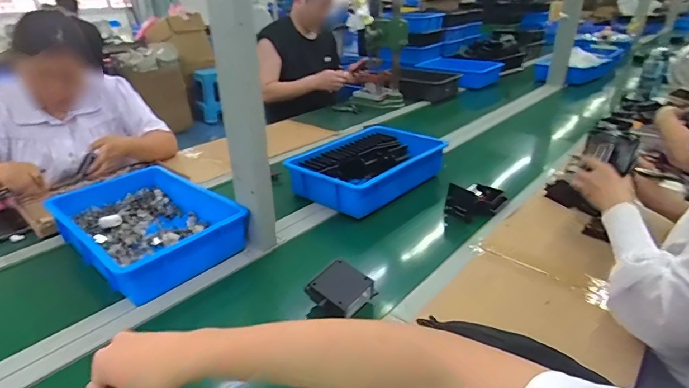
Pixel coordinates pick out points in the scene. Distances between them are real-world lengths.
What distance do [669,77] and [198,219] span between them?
7.455 feet

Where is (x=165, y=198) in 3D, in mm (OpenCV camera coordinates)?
(-472, 13, 1079)

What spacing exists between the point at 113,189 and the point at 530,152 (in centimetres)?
153.7

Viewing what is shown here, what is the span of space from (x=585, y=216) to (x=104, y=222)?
1.130 m

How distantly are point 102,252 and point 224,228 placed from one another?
0.223 meters

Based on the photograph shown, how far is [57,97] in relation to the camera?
1245mm

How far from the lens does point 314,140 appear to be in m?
1.548

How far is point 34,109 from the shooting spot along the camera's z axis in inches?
48.91

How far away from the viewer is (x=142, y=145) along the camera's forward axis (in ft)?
4.173

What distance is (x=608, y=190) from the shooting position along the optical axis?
2.788ft

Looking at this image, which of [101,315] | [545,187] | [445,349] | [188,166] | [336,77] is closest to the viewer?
[445,349]

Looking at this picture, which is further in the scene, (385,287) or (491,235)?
(385,287)

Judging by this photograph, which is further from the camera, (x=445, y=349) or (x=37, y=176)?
(x=37, y=176)

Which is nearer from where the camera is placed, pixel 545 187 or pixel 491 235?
pixel 491 235

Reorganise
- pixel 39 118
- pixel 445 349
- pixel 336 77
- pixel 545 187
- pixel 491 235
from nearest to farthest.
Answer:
1. pixel 445 349
2. pixel 491 235
3. pixel 545 187
4. pixel 39 118
5. pixel 336 77

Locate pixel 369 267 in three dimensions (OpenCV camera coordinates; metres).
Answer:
(0.083, 0.245, 1.385)

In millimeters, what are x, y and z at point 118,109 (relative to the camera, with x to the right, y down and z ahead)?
(-727, -272, 1320)

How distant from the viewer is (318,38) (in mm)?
2246

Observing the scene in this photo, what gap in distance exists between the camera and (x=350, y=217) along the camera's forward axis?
1.056 metres

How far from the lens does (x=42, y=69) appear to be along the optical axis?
1210mm

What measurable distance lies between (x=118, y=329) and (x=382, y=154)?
0.815 metres

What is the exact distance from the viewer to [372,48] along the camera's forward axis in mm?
1973

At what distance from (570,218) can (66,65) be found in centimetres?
144.5
